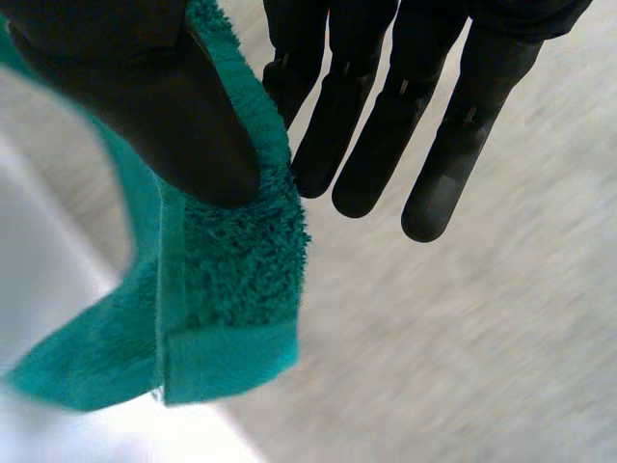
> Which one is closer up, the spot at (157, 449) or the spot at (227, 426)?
spot at (157, 449)
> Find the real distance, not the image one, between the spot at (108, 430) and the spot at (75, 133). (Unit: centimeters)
35.2
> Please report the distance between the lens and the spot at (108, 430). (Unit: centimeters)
36.5
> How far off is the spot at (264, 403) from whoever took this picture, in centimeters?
54.2
